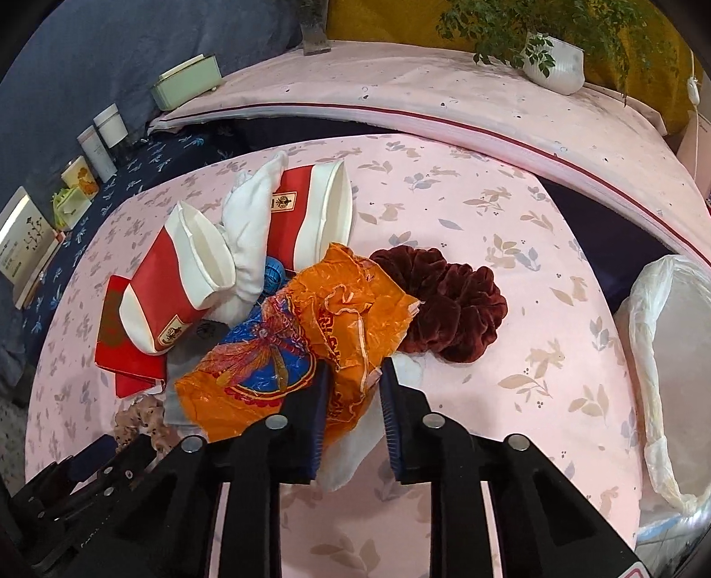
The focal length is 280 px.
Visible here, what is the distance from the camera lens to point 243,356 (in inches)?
5.43

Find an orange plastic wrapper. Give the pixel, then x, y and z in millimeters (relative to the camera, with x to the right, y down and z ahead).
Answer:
[318,330], at (-15, 17, 116)

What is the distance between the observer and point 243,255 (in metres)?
0.15

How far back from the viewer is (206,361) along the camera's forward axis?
0.14 metres

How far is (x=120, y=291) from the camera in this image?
0.16 meters

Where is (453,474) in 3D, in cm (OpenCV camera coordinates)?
(2.3, 4.4, 5.3)

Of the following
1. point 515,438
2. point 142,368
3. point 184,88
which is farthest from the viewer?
point 184,88

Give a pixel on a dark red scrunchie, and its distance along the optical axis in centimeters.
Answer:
(449,299), 14.6 centimeters

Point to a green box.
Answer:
(187, 81)

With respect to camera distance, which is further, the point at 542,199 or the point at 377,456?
the point at 542,199

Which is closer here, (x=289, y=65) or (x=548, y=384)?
(x=548, y=384)

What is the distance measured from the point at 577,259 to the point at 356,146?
0.26m

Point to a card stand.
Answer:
(19, 240)

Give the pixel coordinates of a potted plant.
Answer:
(554, 63)

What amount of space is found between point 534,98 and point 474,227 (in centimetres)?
37.1

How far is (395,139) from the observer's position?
29.9cm

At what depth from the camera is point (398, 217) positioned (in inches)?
8.62

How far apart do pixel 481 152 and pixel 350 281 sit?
255 millimetres

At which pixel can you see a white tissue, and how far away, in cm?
(250,231), 15.2 cm

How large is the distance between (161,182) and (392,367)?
23.44 inches

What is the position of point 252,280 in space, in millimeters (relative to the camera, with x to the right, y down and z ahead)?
(-62, -6, 161)

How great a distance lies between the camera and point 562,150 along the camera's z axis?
0.700 ft

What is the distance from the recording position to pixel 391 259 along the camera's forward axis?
0.17 m
